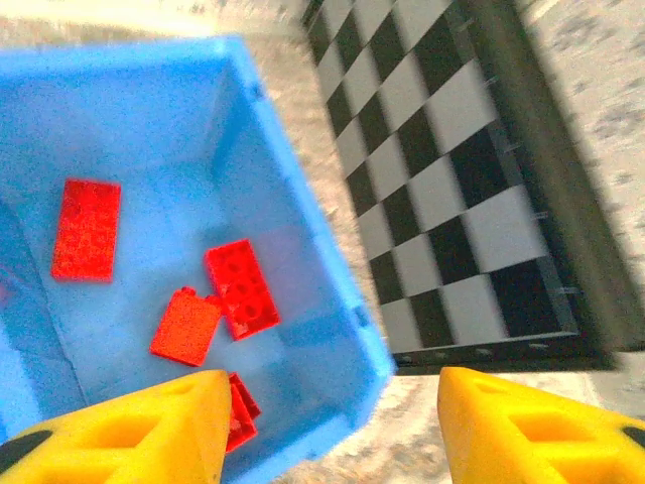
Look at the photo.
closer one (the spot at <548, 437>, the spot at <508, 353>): The spot at <548, 437>.
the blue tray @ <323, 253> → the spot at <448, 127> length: 4.7 inches.
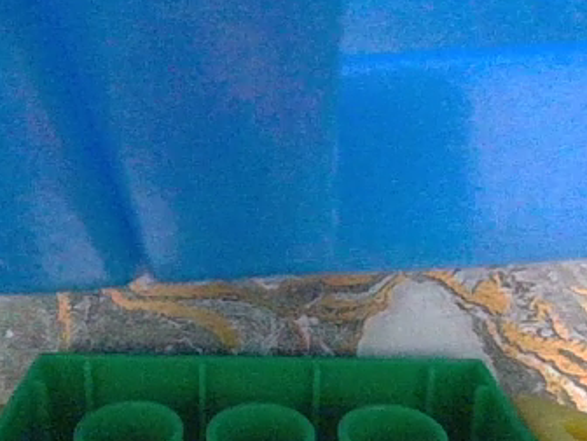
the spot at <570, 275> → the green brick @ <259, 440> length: 2.1 inches.
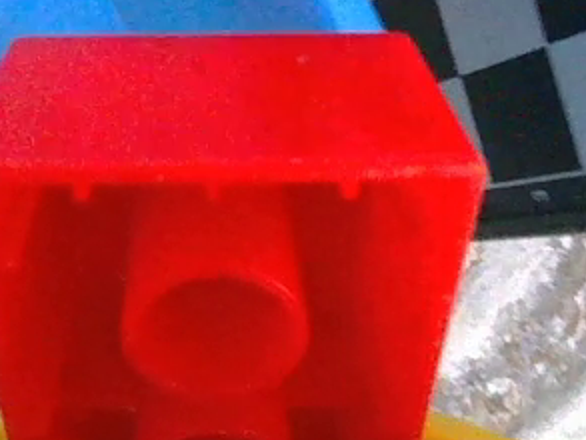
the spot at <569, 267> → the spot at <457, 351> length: 2.7 inches.
